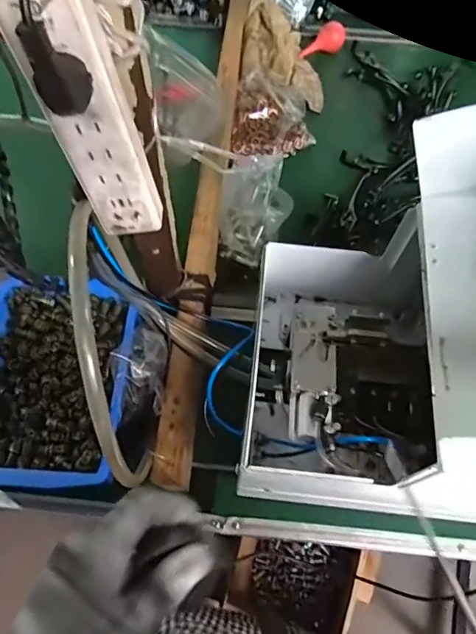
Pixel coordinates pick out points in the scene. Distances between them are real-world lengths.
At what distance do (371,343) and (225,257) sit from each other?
298 millimetres

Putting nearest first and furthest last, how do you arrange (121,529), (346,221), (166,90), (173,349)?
(121,529) < (166,90) < (173,349) < (346,221)

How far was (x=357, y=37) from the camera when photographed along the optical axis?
892 millimetres

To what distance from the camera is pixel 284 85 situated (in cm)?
83.4

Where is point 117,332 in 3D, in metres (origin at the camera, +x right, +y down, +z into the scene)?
(-0.144, 0.019, 0.560)

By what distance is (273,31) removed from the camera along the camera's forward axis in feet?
2.772

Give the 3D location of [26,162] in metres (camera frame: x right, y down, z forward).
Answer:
(-0.281, -0.207, 0.622)

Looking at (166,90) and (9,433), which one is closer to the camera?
(166,90)

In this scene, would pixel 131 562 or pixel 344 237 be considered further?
pixel 344 237

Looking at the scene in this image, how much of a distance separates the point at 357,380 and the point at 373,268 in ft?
0.411

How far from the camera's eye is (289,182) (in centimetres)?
76.2

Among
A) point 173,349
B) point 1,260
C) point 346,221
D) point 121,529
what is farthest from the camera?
point 346,221

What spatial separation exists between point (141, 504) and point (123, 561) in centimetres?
3.0

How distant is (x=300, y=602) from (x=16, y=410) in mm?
661

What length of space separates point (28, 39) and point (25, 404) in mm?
403

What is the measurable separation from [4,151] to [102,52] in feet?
1.257

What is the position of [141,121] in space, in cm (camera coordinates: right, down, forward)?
(-7.3, -14.7, 35.2)

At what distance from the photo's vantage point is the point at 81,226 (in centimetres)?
33.6

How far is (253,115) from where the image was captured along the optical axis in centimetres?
78.6

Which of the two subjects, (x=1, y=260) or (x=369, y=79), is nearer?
(x=1, y=260)

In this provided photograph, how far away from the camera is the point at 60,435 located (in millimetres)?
511

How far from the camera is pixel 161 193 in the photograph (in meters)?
0.421

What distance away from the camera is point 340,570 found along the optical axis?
89.9 centimetres
